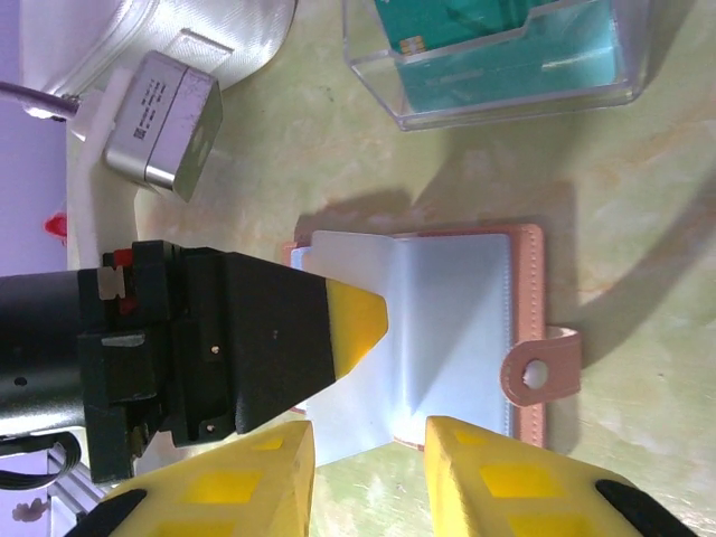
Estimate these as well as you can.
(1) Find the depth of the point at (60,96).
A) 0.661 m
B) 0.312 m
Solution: B
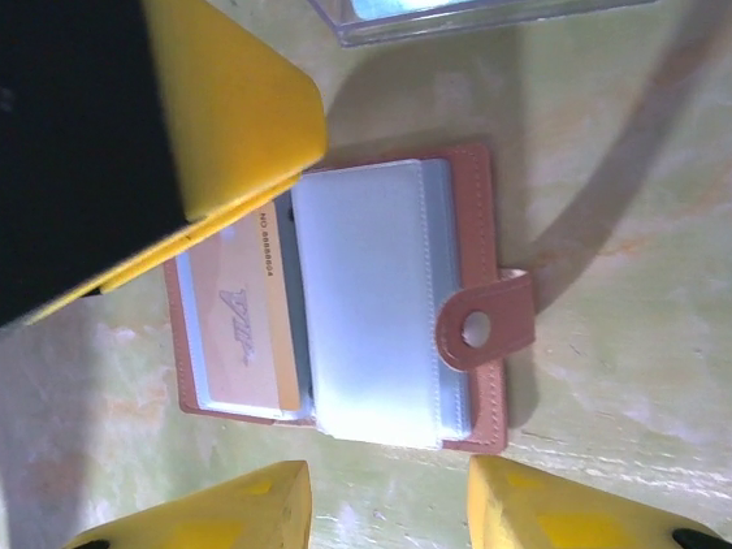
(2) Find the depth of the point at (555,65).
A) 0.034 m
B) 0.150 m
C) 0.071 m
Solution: B
